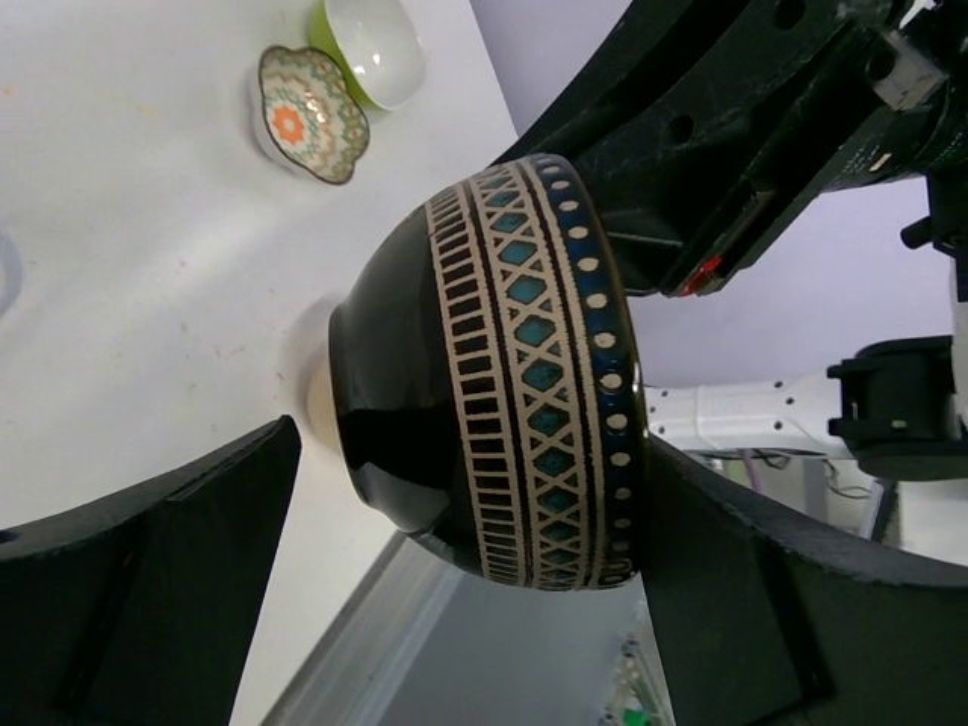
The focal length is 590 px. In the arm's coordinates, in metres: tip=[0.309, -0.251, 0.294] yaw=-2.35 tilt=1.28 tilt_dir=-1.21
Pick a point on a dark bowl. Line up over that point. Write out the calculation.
Dark bowl: at (486, 363)
Spot straight below the gripper: (39, 450)
Error right in the picture ≈ -0.029 m (as if seen from straight overhead; perspective puts the point's pixel right of the landing spot)
Error up in the picture ≈ 0.011 m
Picture right, in the arm's axes = (cos(yaw), sin(yaw)) = (cos(-2.35), sin(-2.35)) = (-0.703, -0.711)
Picture up, in the arm's axes = (-sin(yaw), cos(yaw)) = (0.711, -0.703)
Move = error right × picture right + error up × picture up = -0.029 × (-0.703, -0.711) + 0.011 × (0.711, -0.703) = (0.028, 0.013) m
Goal = tip + move = (0.309, -0.251) + (0.028, 0.013) = (0.337, -0.238) m
Length of the move = √(0.028² + 0.013²) = 0.031 m
Lined up before moving (within 0.02 m)? 0.031 ≥ 0.02, so no
